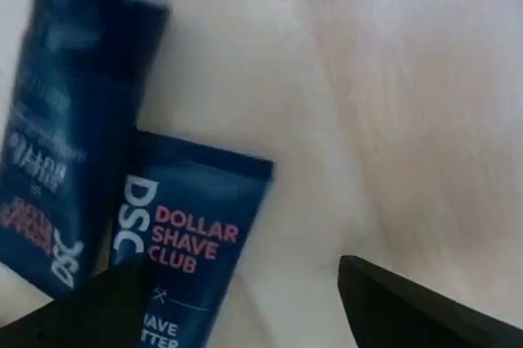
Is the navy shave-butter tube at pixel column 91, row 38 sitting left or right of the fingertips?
left
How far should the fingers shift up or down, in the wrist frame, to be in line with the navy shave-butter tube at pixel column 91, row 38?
0.062 metres up
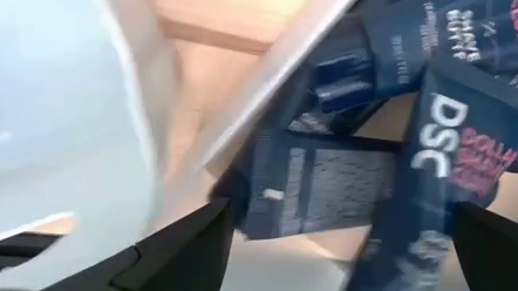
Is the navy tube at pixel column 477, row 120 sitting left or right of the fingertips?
right
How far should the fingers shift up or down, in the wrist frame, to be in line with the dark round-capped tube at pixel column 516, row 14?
0.054 metres up
